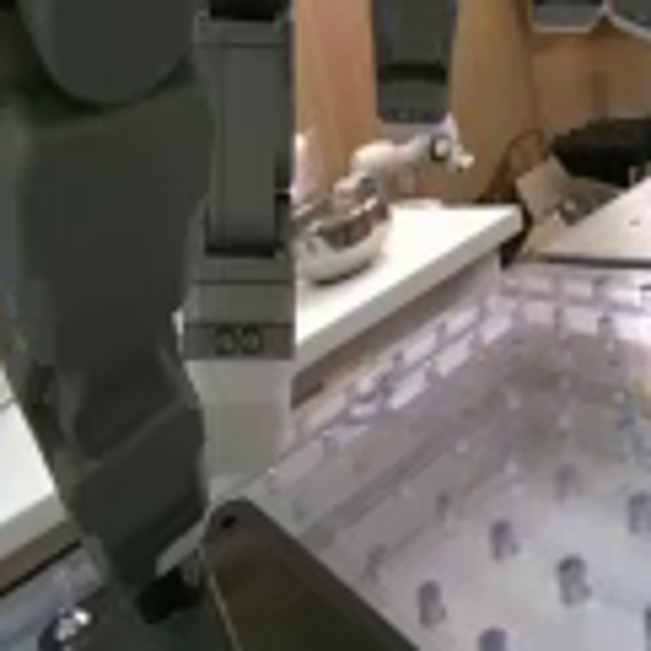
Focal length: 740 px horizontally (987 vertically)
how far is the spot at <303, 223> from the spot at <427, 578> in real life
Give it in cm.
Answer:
Just about 61.0 cm.
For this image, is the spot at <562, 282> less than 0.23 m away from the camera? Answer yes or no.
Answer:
no
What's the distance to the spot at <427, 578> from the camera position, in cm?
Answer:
Approximately 19.4 cm.
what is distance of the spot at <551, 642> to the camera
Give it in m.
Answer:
Somewhere near 0.158 m.
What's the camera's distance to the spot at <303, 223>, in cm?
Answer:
The depth is 78.7 cm.
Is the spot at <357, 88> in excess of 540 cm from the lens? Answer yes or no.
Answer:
no
